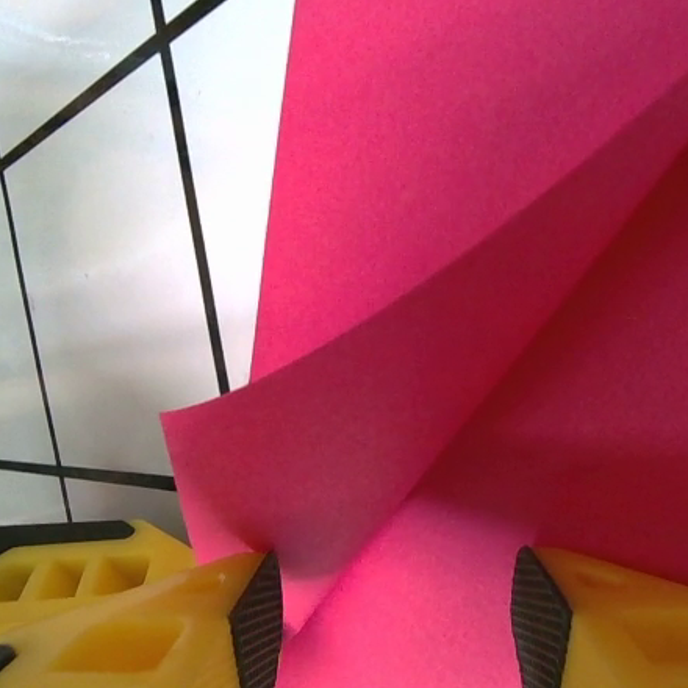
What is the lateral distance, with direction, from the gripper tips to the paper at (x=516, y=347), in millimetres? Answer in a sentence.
To line the gripper up with the paper at (x=516, y=347), it needs to move 17 millimetres to the right.
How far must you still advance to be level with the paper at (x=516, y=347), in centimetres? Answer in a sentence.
Along the tool axis, the paper at (x=516, y=347) sits beyond the tool tip by 1.1 centimetres.
